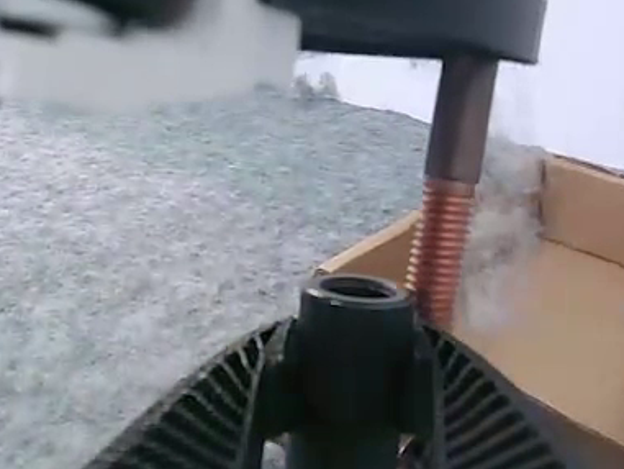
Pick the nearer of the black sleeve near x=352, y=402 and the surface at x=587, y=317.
The black sleeve near x=352, y=402.

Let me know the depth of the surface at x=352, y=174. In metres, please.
~0.416 metres.

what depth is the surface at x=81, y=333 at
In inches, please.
~11.2 inches.

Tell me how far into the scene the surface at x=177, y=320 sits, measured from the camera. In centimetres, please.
~29.1 centimetres.

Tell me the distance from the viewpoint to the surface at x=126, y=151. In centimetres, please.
~44.3 centimetres.

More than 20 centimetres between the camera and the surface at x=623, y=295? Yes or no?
Yes.

